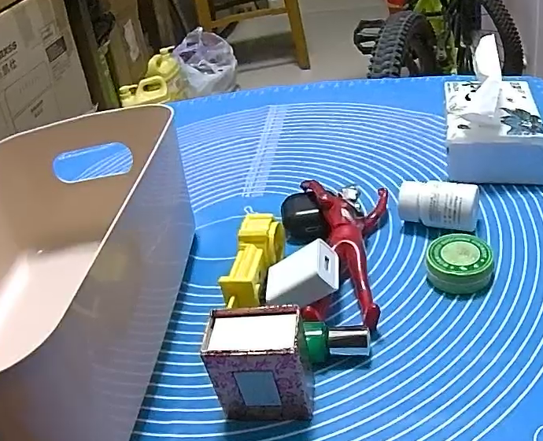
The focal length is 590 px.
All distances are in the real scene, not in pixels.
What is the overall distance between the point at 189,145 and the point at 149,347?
360 mm

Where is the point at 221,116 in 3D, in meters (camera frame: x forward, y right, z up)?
(0.742, -0.065, 0.133)

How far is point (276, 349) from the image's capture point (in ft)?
1.006

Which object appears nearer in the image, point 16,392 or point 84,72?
point 16,392

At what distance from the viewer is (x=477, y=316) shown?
1.234 feet

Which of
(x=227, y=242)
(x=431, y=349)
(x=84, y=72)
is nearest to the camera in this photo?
(x=431, y=349)

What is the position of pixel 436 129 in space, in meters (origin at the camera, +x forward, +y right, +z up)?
(0.617, 0.174, 0.102)

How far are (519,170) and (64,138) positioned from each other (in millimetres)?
404

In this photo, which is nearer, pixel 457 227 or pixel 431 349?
pixel 431 349

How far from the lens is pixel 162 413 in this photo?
35.6cm

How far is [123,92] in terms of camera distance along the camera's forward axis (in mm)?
1681

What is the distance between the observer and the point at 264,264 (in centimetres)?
42.6

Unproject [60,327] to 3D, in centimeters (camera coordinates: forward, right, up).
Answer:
(26.3, -10.1, -4.6)

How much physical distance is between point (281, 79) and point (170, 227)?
1.794m

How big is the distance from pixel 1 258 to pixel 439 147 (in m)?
0.439

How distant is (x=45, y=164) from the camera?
517 mm

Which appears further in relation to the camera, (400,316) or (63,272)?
(63,272)

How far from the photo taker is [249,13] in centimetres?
213.8

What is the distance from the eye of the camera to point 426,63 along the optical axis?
0.944m

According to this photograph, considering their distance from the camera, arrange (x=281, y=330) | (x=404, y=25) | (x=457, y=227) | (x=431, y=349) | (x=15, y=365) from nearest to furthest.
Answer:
(x=15, y=365) < (x=281, y=330) < (x=431, y=349) < (x=457, y=227) < (x=404, y=25)

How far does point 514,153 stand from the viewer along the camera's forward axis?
1.582ft

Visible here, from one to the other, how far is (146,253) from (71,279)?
165 mm

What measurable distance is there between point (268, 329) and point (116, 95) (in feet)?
4.861
